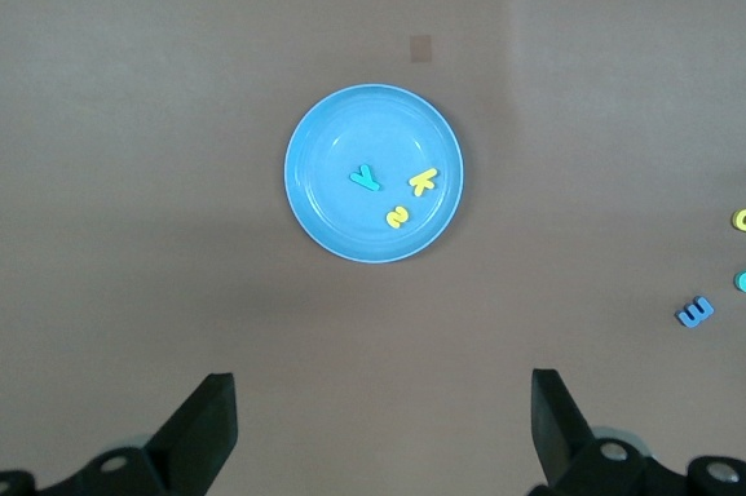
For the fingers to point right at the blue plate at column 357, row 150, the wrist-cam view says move up.
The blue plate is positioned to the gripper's left.
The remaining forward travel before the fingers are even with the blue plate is 0.41m.
